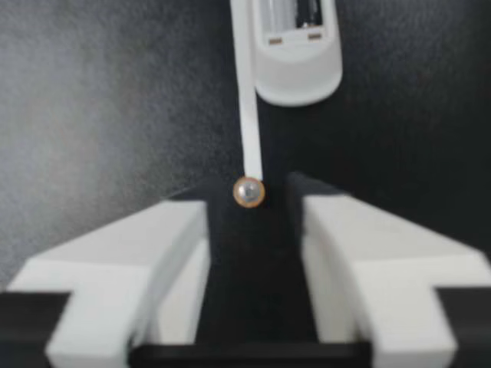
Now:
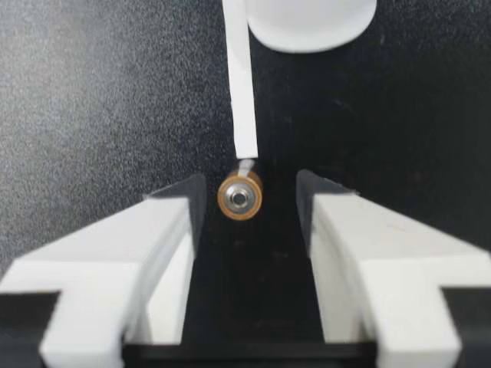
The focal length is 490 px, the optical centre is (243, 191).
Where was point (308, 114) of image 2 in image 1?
[297, 150]
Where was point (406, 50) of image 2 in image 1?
[366, 105]
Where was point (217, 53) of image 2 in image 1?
[234, 108]
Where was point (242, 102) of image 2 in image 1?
[250, 141]
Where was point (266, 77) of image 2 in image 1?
[268, 124]
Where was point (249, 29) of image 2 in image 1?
[256, 90]
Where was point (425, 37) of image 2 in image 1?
[378, 96]
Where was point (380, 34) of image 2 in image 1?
[346, 94]
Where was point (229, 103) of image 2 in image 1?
[241, 141]
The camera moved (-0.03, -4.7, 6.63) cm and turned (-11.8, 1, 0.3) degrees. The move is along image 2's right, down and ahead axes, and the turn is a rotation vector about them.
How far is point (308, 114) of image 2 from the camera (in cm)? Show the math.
Match in image 1: (297, 150)
Lens distortion: small
Corrected for the turn = (297, 150) rotated by (11.8, -1, -0.3) degrees = (290, 45)
Disparity in y = 45 - 114 = -69 px
Pixels from centre = 45 - 191 = -146 px
Depth = (focal length · move down - pixels from centre · move ahead) / disparity = (490 · (-4.7) - (-146) · 6.63) / (-69) = (-2303 - (-967.98)) / (-69) = -1335.02 / (-69) = 19.3 cm
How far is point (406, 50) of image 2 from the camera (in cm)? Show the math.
Match in image 1: (366, 105)
Lens distortion: small
Corrected for the turn = (366, 105) rotated by (11.8, -1, -0.3) degrees = (363, -5)
Disparity in y = -5 - 50 = -55 px
Pixels from centre = -5 - 191 = -196 px
Depth = (focal length · move down - pixels from centre · move ahead) / disparity = (490 · (-4.7) - (-196) · 6.63) / (-55) = (-2303 - (-1299.48)) / (-55) = -1003.52 / (-55) = 18.2 cm
